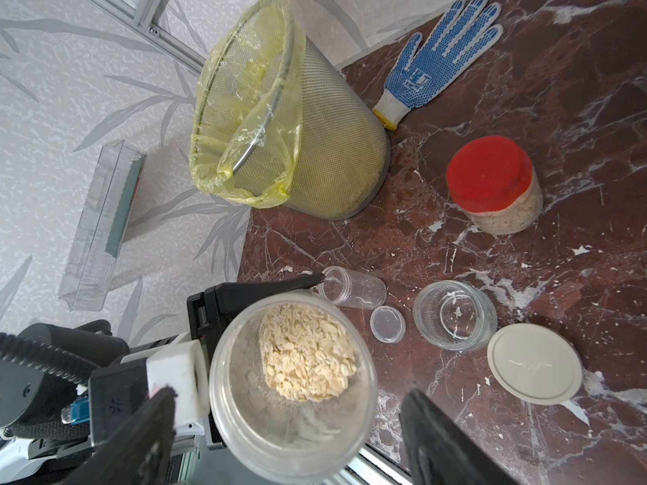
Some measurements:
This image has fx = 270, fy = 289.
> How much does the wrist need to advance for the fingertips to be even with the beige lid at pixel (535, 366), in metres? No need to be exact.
Looks like 0.15 metres.
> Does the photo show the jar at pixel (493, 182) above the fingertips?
Yes.
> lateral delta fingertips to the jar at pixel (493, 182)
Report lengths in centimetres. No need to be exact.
20 centimetres to the right or so.
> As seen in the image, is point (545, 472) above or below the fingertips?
Point (545, 472) appears below the fingertips in the image.
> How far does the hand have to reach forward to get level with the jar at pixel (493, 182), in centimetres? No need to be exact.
Something like 20 centimetres.
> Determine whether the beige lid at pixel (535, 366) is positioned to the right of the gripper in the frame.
yes
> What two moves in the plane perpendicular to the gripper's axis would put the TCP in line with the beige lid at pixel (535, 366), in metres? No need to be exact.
Go 0.27 metres to the right and 0.16 metres down.
